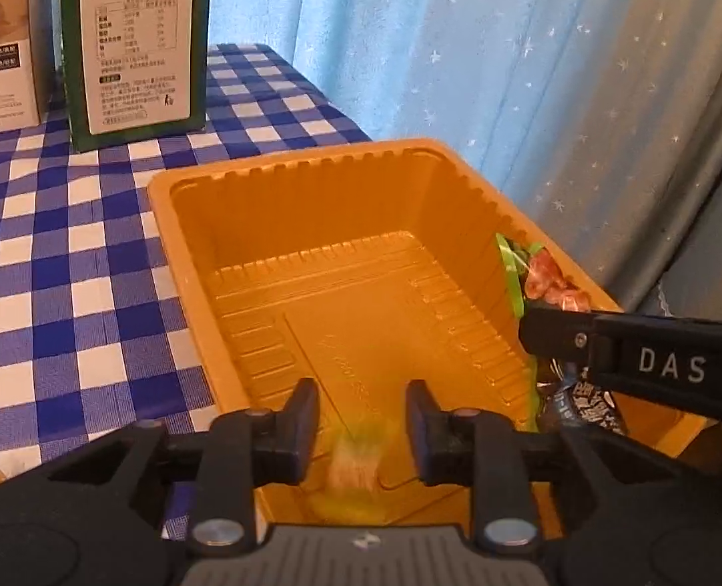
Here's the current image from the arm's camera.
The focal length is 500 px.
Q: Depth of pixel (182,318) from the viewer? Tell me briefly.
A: Pixel (182,318) sits about 28.3cm away.
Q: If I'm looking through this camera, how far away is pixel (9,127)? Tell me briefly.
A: Depth: 38.5cm.
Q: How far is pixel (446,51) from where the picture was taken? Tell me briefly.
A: Pixel (446,51) sits about 73.0cm away.
